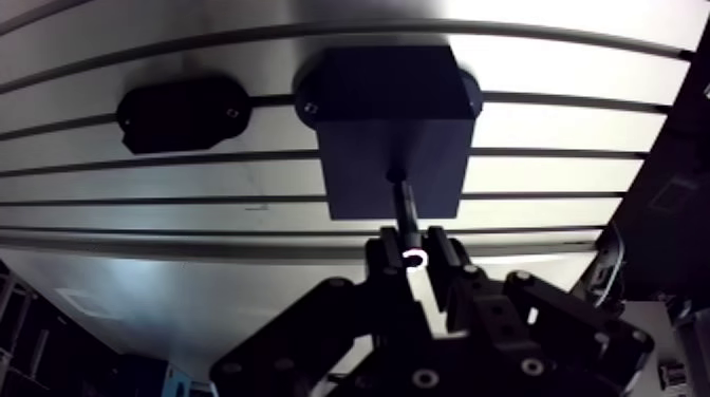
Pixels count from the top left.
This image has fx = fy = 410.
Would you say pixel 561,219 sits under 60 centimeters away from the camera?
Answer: Yes
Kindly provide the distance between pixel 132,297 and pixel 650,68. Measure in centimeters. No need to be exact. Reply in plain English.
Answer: ~62 centimeters
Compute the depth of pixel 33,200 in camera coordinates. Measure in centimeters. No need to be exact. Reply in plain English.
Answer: 36 centimeters from the camera.
